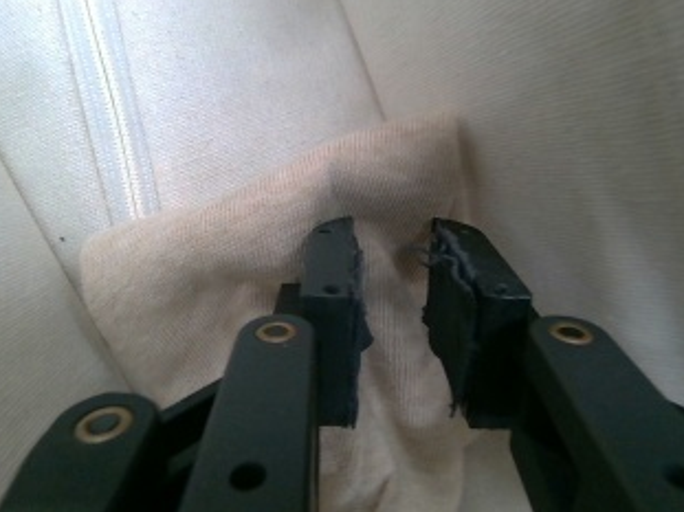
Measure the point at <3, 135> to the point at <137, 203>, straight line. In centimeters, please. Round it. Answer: 3
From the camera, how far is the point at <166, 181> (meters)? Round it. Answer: 0.12
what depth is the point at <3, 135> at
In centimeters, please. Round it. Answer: 11
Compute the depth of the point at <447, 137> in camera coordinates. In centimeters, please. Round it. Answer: 9
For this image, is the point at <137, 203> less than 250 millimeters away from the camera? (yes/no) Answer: Yes
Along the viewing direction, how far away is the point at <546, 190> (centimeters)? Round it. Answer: 8
